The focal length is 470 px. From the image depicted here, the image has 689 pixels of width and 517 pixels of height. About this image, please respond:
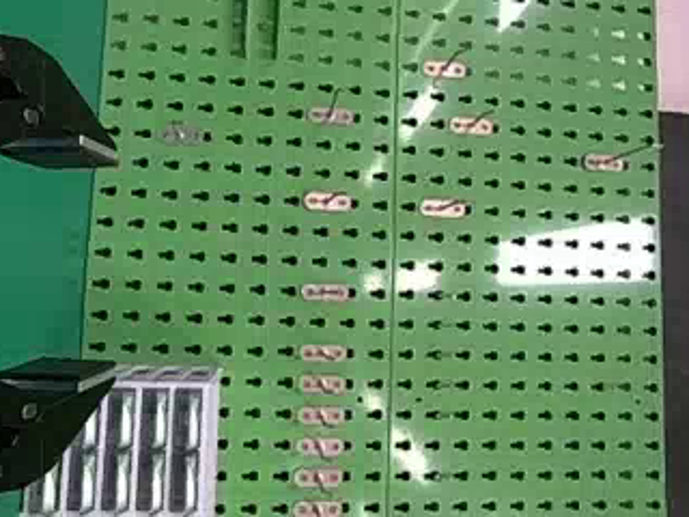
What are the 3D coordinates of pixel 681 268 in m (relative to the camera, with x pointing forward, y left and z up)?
(0.957, -0.661, -0.019)

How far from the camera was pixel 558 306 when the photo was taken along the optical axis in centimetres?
83.7

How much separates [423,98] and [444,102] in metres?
0.039

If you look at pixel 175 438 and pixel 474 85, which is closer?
pixel 175 438

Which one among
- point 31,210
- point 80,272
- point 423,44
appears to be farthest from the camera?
point 423,44

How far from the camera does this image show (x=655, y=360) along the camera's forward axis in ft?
2.837

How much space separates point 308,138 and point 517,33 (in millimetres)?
436

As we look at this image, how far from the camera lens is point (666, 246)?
0.955 meters

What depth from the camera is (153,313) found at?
72.2 centimetres

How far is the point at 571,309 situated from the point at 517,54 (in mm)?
466

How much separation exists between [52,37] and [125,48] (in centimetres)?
18.9

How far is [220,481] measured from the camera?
28.30 inches

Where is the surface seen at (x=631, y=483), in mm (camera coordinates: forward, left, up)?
(831, -495, -389)

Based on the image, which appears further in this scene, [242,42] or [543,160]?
[543,160]

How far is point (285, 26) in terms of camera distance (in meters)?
0.796

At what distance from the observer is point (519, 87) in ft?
2.820

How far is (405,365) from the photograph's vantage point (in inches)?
30.85

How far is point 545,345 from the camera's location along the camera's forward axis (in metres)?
0.827

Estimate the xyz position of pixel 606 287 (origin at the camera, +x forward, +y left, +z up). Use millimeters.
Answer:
(854, -462, -52)

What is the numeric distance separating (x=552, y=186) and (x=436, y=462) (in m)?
0.519

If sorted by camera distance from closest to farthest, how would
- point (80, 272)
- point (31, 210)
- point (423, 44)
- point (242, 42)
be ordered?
point (31, 210) → point (80, 272) → point (242, 42) → point (423, 44)

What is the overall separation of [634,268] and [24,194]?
0.965 metres

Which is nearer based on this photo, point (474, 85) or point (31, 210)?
point (31, 210)
